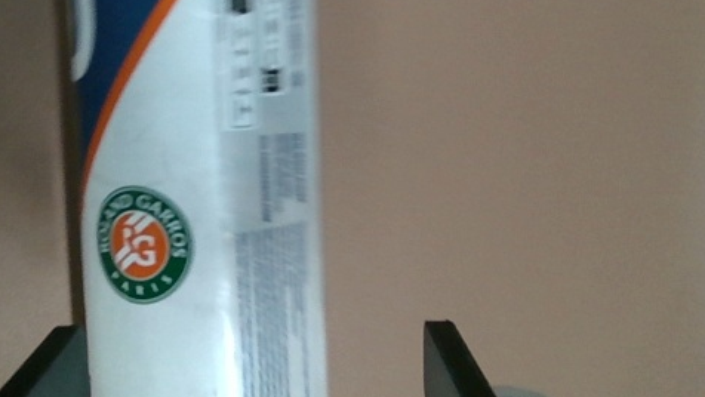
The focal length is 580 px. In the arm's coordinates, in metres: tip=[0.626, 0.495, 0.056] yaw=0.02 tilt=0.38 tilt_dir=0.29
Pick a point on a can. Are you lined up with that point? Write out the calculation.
Can: at (193, 17)
Going straight down, the gripper lands at: (256, 332)
Offset right in the image ≈ -0.018 m
Offset up in the image ≈ 0.087 m
Image right, in the arm's axes = (cos(yaw), sin(yaw)) = (cos(0.02), sin(0.02)) = (1.000, 0.020)
Image up, in the arm's axes = (-sin(yaw), cos(yaw)) = (-0.020, 1.000)
Move = offset right × image right + offset up × image up = -0.018 × (1.000, 0.020) + 0.087 × (-0.020, 1.000) = (-0.020, 0.087) m
Target = tip + move = (0.626, 0.495) + (-0.020, 0.087) = (0.606, 0.582) m
Distance to move = √((-0.020)² + 0.087²) = 0.089 m
Lined up (within 0.02 m)? 0.089 ≥ 0.02, so no
